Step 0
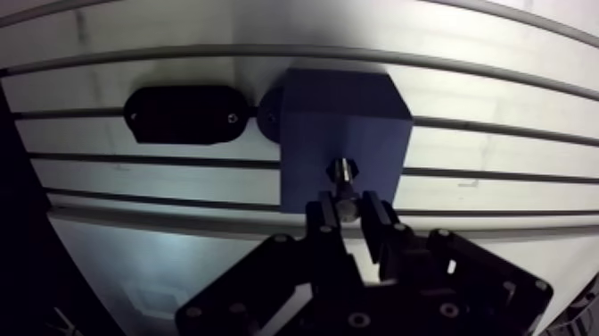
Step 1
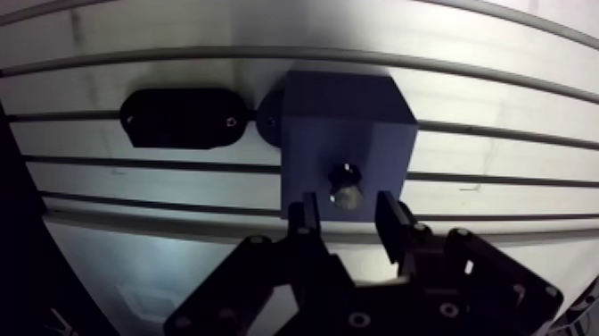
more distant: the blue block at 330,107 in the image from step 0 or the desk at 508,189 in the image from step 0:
The desk
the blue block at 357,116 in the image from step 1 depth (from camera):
7 inches
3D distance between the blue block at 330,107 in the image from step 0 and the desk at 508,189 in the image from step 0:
9 inches
